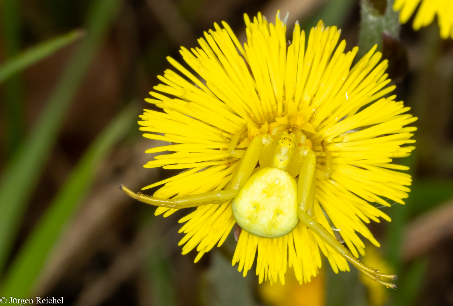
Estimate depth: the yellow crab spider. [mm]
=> approx. 49 mm
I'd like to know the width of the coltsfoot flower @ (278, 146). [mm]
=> approx. 22 mm
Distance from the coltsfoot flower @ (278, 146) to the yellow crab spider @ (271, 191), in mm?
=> approx. 4 mm
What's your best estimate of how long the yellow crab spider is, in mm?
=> approx. 23 mm
